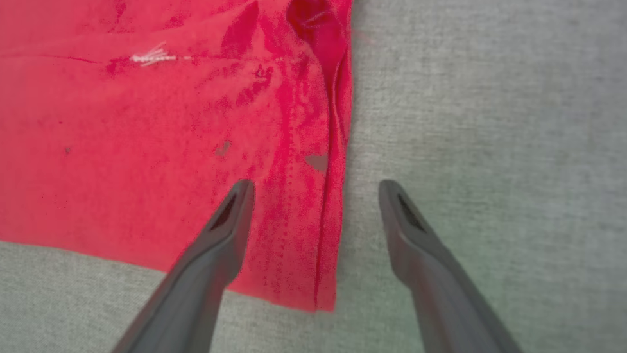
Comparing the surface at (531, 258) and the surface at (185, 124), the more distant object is the surface at (185, 124).
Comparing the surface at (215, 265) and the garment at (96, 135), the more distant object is the garment at (96, 135).
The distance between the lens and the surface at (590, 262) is 10 centimeters.
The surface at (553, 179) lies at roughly 10 centimeters from the camera.
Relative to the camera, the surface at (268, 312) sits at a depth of 12 centimeters.
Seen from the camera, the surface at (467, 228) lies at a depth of 11 centimeters.
